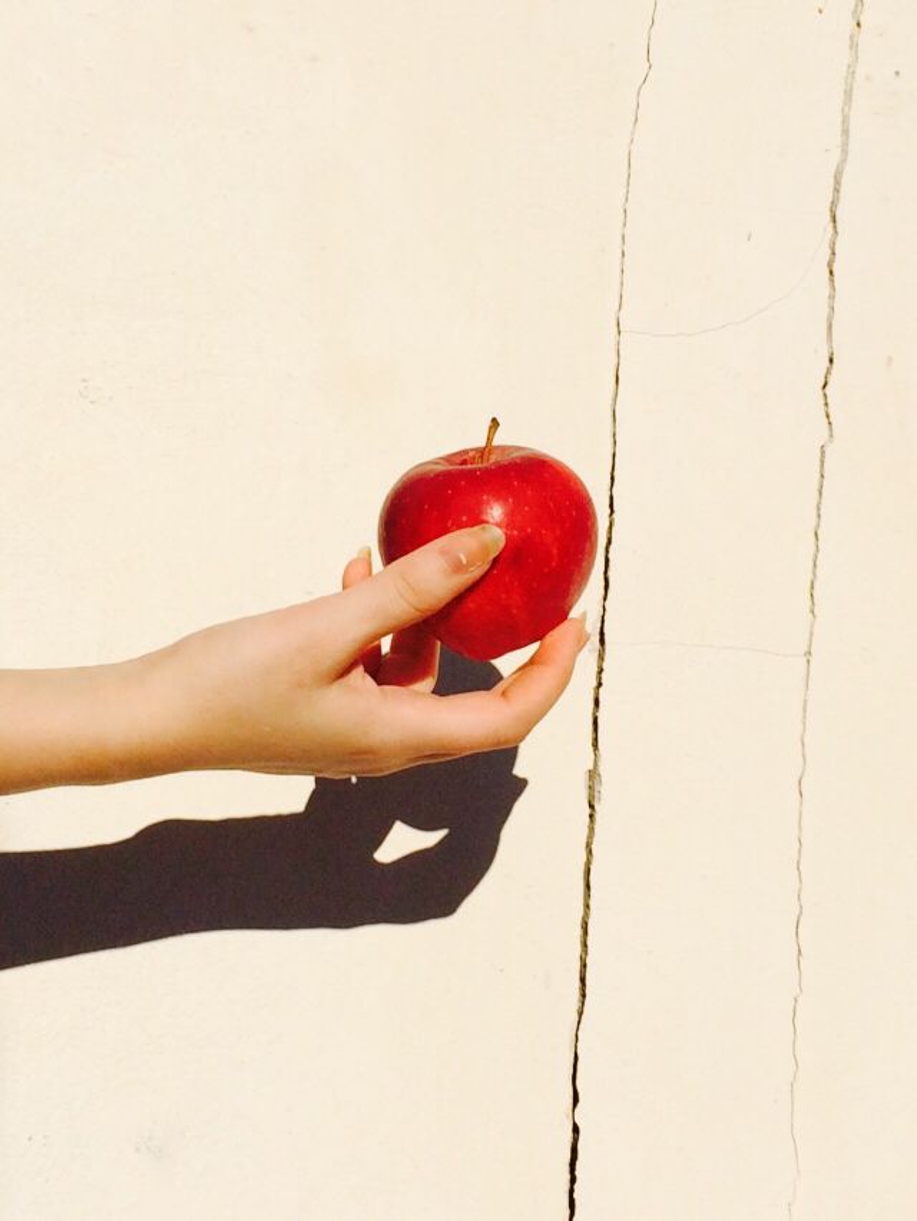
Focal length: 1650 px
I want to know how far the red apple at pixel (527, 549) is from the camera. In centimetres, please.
roughly 58 centimetres
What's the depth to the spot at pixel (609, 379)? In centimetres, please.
roughly 74 centimetres
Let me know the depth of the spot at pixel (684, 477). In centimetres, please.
roughly 73 centimetres
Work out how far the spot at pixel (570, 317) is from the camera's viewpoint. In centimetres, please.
roughly 74 centimetres
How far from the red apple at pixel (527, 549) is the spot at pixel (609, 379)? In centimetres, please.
roughly 18 centimetres
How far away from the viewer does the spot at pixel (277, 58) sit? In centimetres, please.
roughly 73 centimetres
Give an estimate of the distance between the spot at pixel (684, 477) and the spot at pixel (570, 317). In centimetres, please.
roughly 9 centimetres
